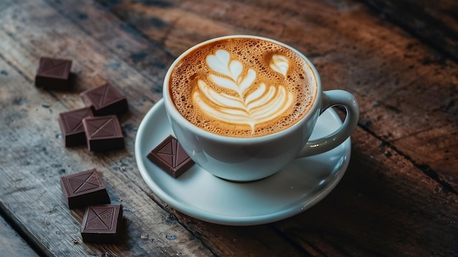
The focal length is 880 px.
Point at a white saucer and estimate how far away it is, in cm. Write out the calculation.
Position in the image: (242, 195)
Edges: (141, 174), (336, 183)
Apparent span = √((336 - 141)² + (183 - 174)²) = 195 px
Real span ≈ 13.3 cm
Distance from the camera = focal length × real span / apparent span = 880 × 13.3 / 195 = 60.0 cm
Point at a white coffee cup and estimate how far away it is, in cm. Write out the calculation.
Position in the image: (264, 146)
Edges: (179, 142), (356, 124)
Apparent span = √((356 - 179)² + (142 - 124)²) = 178 px
Real span ≈ 11.6 cm
Distance from the camera = focal length × real span / apparent span = 880 × 11.6 / 178 = 57.3 cm
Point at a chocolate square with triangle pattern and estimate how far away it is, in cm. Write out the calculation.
Position in the image: (84, 189)
Edges: (61, 185), (107, 193)
Apparent span = √((107 - 61)² + (193 - 185)²) = 47 px
Real span ≈ 3.3 cm
Distance from the camera = focal length × real span / apparent span = 880 × 3.3 / 47 = 61.8 cm
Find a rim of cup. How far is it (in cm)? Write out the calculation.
Position in the image: (234, 139)
Edges: (164, 99), (320, 96)
Apparent span = √((320 - 164)² + (99 - 96)²) = 156 px
Real span ≈ 10.1 cm
Distance from the camera = focal length × real span / apparent span = 880 × 10.1 / 156 = 57.0 cm
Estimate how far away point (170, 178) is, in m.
0.606
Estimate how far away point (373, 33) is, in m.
0.736
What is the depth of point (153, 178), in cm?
60.1
